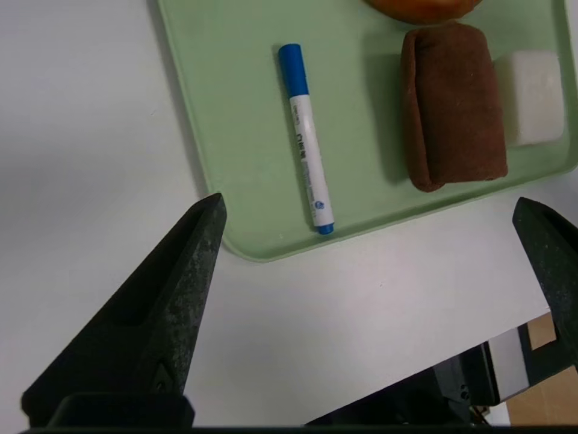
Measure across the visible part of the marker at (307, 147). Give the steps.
True size ≈ 14.5 cm
Edge pixels: (287, 44), (324, 234)
Size in the image = √((324 − 287)² + (234 − 44)²) = 194 px
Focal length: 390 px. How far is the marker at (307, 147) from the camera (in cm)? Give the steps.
Distance from the camera = focal length × true size / size in the image = 390 × 14.5 / 194 = 29.1 cm
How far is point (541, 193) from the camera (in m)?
0.402
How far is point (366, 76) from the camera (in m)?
0.325
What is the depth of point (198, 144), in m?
0.274
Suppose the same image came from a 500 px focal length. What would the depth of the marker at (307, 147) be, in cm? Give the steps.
Distance from the camera = focal length × true size / size in the image = 500 × 14.5 / 194 = 37.4 cm
